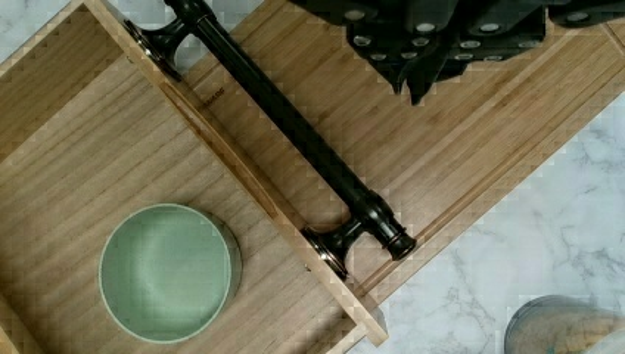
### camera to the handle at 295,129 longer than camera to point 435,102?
no

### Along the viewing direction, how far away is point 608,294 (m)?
approx. 0.411m

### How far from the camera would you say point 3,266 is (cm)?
approx. 43.9cm

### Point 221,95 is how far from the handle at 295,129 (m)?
approx. 0.117m

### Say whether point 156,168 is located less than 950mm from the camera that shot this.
yes

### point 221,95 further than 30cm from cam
yes

